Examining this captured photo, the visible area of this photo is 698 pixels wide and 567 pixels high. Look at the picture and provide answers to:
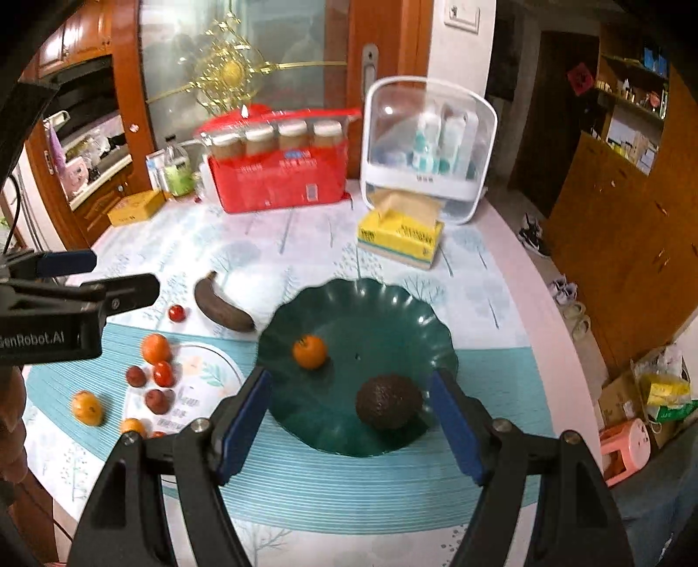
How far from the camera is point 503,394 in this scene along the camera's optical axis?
287 millimetres

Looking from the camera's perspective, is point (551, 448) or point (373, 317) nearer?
point (551, 448)

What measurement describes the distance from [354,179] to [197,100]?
1.668 feet

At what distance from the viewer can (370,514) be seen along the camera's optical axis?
0.664ft

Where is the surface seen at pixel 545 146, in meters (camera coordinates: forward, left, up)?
(1.840, -2.010, 1.577)

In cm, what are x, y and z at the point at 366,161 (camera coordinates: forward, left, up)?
(45.4, -3.1, 26.1)

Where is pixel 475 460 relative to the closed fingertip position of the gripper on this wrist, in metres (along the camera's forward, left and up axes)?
(-0.066, -0.037, -0.012)

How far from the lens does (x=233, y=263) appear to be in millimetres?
431

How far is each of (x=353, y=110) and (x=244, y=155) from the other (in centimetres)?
22.8

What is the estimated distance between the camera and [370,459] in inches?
9.55

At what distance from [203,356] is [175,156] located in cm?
56.3

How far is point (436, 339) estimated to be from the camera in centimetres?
31.7

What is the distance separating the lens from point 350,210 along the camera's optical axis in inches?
21.55

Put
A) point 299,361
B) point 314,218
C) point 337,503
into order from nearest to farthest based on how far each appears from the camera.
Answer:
point 337,503 → point 299,361 → point 314,218

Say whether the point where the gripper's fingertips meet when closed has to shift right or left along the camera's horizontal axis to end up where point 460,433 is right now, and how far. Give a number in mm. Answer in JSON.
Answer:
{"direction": "right", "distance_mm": 37}

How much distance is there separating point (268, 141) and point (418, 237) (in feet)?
1.08

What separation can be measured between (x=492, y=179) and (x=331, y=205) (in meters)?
2.98

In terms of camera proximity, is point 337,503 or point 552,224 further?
point 552,224

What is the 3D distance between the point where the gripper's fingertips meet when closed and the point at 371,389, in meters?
0.13

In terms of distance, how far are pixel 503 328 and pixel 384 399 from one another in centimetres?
23.9

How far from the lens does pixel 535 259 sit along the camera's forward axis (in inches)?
64.03

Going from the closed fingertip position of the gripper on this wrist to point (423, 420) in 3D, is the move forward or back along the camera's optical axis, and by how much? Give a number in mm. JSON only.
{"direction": "forward", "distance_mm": 119}

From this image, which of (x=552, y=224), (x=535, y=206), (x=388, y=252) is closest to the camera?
(x=388, y=252)

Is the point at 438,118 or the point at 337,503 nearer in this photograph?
the point at 337,503

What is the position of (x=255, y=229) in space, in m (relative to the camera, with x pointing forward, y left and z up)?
(0.498, 0.189, 0.142)

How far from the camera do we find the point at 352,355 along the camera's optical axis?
0.32 m

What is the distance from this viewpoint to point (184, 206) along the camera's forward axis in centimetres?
57.8
